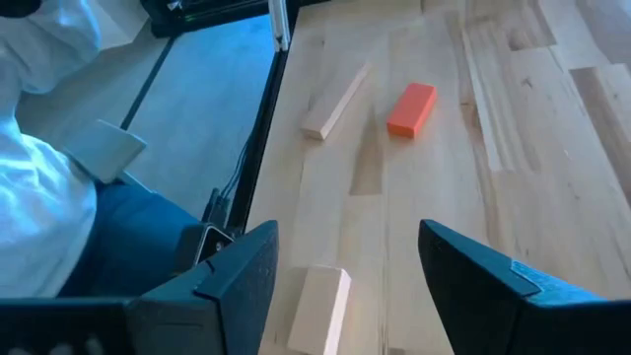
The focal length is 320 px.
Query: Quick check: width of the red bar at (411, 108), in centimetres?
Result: 3.4
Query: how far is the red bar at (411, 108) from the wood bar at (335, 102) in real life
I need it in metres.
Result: 0.087
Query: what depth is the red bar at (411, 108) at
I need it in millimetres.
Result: 322
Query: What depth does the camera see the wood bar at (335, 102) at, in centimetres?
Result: 36.4
